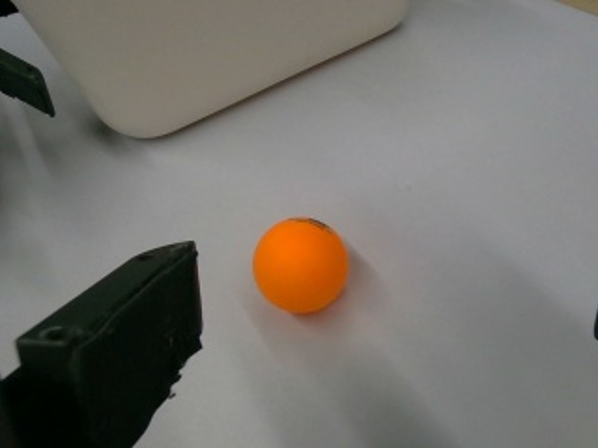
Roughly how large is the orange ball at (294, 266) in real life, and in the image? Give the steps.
True span ≈ 3.9 cm
Endpoints: (253, 266), (348, 266)
Apparent span = 348 - 253 = 95 px
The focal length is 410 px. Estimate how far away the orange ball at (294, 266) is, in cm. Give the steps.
Distance = focal length · true span / apparent span = 410 · 3.9 / 95 = 16.8 cm
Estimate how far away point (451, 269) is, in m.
0.19
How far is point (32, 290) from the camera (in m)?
0.20
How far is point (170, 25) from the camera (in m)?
0.21
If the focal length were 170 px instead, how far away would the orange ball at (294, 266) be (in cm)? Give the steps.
Distance = focal length · true span / apparent span = 170 · 3.9 / 95 = 7.0 cm
